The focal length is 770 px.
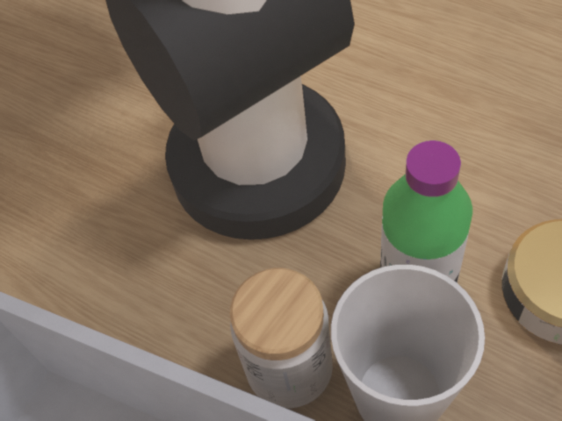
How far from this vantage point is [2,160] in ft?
2.165

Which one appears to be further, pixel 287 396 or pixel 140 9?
pixel 287 396

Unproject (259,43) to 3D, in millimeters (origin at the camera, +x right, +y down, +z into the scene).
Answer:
(-13, -98, 449)

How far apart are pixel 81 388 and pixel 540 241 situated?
0.337 m

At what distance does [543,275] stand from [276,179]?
203mm

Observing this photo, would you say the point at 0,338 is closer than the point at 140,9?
No

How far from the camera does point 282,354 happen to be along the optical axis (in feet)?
1.446

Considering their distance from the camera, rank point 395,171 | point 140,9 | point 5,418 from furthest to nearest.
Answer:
1. point 395,171
2. point 5,418
3. point 140,9

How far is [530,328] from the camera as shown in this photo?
1.723 ft

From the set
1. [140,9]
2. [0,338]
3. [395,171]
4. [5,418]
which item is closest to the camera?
[140,9]

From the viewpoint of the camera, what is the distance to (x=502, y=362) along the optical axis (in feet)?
1.720

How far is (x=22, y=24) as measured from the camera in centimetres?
74.8

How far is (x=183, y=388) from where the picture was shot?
1.368 feet

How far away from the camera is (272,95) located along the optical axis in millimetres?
504

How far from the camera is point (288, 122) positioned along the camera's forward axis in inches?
21.27

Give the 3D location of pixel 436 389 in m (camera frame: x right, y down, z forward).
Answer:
(0.105, 0.121, 0.514)

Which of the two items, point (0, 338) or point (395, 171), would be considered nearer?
point (0, 338)

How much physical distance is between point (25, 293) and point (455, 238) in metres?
0.332

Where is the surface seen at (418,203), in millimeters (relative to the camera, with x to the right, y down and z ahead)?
(79, -4, 438)

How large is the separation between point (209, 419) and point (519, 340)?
224mm

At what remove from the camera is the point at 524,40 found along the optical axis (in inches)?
26.70

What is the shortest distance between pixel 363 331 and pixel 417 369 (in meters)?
0.064

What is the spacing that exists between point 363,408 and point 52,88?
420 millimetres
